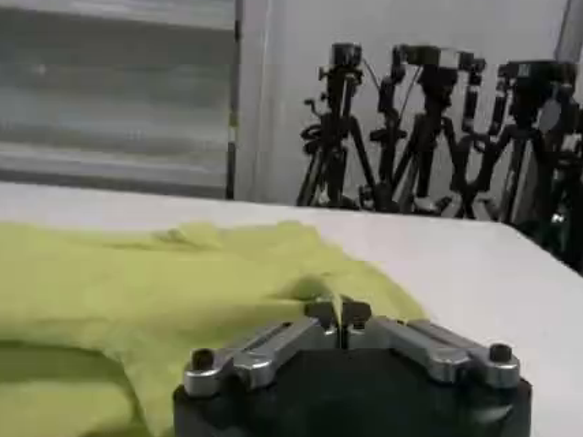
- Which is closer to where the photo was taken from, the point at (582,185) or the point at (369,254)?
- The point at (369,254)
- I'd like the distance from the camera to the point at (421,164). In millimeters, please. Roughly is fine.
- 1269 mm
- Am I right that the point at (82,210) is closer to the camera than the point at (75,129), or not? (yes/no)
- Yes
